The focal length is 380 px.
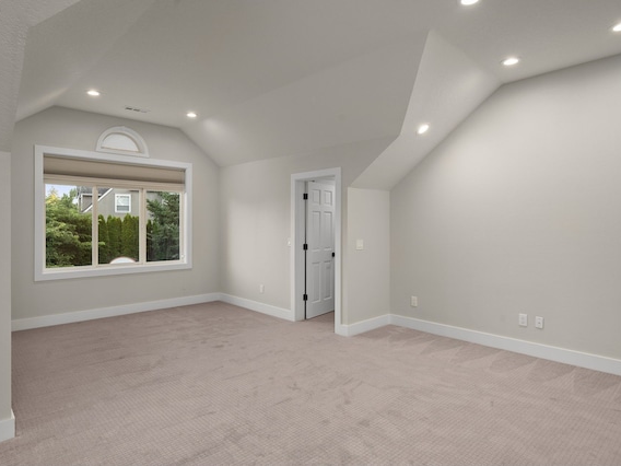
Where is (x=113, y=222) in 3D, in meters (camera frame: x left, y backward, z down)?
(3.01, -5.72, -0.16)

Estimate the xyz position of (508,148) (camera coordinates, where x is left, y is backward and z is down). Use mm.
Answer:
(-2110, -4118, -901)

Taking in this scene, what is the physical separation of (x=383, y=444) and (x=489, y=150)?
3.30 m

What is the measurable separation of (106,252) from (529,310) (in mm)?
5604

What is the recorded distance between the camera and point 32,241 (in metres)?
4.81

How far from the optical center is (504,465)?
2183 mm

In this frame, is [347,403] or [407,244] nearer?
[347,403]

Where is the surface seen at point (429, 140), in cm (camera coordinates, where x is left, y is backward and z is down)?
(-139, -450, -108)

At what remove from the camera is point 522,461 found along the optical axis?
7.31 ft

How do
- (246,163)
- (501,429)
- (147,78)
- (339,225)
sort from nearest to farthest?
(501,429), (147,78), (339,225), (246,163)

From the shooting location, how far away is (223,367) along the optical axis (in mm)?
3612

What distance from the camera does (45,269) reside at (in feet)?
16.4

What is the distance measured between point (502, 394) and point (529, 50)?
289cm

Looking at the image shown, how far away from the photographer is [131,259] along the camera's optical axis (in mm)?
5908

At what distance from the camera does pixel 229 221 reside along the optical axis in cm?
651

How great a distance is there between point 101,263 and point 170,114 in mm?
2428

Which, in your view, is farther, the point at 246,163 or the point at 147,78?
the point at 246,163

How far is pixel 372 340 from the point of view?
14.7 feet

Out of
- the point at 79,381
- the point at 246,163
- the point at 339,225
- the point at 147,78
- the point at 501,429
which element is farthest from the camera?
the point at 246,163

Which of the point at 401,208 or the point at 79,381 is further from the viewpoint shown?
the point at 401,208

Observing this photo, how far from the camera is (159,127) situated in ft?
19.4

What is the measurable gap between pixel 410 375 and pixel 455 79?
2802 millimetres

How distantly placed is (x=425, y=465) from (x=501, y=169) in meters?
3.17
